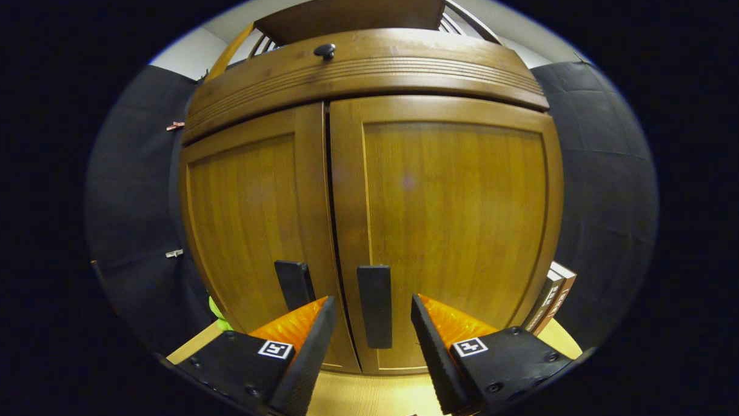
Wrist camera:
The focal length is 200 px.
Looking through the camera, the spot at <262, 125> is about 17.5 centimetres away.
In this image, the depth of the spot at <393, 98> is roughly 16.3 centimetres.
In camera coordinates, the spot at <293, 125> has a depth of 17.1 centimetres.
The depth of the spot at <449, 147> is 16.6 centimetres.
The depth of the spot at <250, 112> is 17.4 centimetres.
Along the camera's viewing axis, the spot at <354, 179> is 17.8 centimetres out.
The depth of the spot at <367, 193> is 18.0 centimetres.
